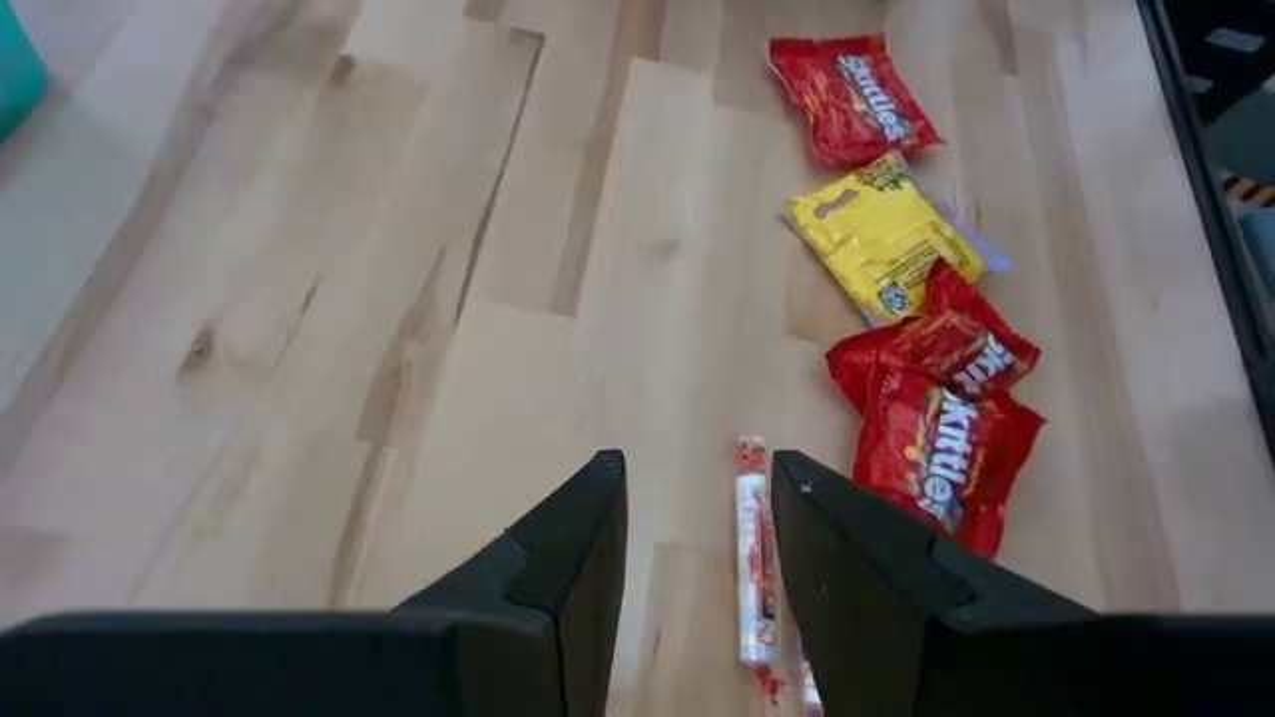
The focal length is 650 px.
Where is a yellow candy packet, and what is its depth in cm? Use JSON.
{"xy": [869, 222], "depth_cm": 28.5}
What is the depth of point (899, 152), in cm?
31.9
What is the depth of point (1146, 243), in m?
0.332
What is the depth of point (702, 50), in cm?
33.5
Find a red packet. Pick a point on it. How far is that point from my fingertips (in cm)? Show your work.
Where the fingertips would meet: pixel (703, 477), depth ≈ 11.0 cm
Red packet: pixel (945, 445), depth ≈ 24.0 cm
Ahead = object depth − fingertip depth = 24.0 − 11.0 = 13.0 cm
Right of the fingertips ≈ 10.3 cm
Down from the fingertips ≈ 1.1 cm
Distance = √(ahead² + right² + down²) = √(13.0² + 10.3² + 1.1²) = 16.6 cm
